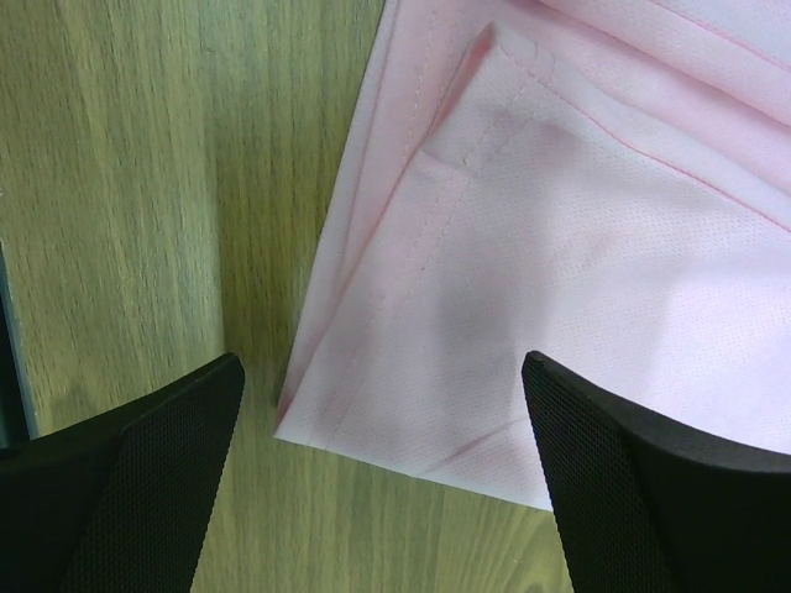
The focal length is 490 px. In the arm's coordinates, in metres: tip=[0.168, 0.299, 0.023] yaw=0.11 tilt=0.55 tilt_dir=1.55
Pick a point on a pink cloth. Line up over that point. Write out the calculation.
Pink cloth: at (564, 184)
Going straight down, the gripper lands at: (377, 349)
Offset right in the image ~ 0.056 m
Offset up in the image ~ 0.052 m
Image right, in the arm's axes = (cos(yaw), sin(yaw)) = (cos(0.11), sin(0.11)) = (0.994, 0.110)
Image up, in the arm's axes = (-sin(yaw), cos(yaw)) = (-0.110, 0.994)
Move = offset right * image right + offset up * image up = 0.056 * (0.994, 0.110) + 0.052 * (-0.110, 0.994) = (0.050, 0.058) m
Goal = tip + move = (0.168, 0.299) + (0.050, 0.058) = (0.218, 0.357) m
Length of the move = sqrt(0.050**2 + 0.058**2) = 0.077 m
Already lined up (within 0.02 m)? 0.077 >= 0.02, so no
